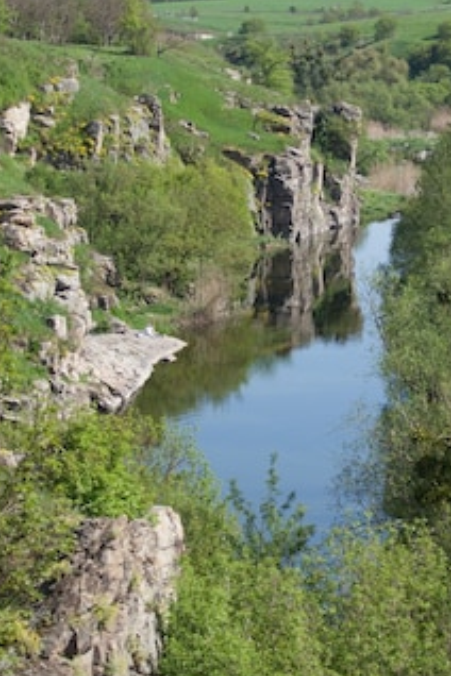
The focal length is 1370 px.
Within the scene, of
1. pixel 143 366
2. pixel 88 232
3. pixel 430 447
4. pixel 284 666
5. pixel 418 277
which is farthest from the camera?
pixel 88 232

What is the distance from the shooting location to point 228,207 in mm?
79321

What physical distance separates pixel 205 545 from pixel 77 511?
1002 cm

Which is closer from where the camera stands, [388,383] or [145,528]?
[145,528]

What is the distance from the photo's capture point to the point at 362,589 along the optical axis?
22661 mm

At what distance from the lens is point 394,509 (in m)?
38.8

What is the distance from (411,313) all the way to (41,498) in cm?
2695

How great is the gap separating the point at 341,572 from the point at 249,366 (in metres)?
39.3

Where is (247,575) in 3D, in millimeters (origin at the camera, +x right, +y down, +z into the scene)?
(449, 4667, 27319)

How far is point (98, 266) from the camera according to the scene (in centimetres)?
7004

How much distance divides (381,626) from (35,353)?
104ft

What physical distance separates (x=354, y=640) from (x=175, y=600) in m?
3.04

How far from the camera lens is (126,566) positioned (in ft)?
65.1

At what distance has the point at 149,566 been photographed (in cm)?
2182

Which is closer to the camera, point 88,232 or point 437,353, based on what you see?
point 437,353

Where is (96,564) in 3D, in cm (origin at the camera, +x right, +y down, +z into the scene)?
(-177, 312, 1927)

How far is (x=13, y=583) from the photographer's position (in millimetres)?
17933

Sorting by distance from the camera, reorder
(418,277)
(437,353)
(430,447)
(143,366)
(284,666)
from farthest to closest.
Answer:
(143,366) > (418,277) > (437,353) > (430,447) > (284,666)

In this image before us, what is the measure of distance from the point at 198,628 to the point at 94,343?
4024cm

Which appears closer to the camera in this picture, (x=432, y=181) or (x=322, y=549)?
(x=322, y=549)

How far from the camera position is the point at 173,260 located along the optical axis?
244 feet

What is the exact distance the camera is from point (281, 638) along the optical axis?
22.2 metres

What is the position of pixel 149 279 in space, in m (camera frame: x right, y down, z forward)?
(-4.05, -3.15, 74.18)
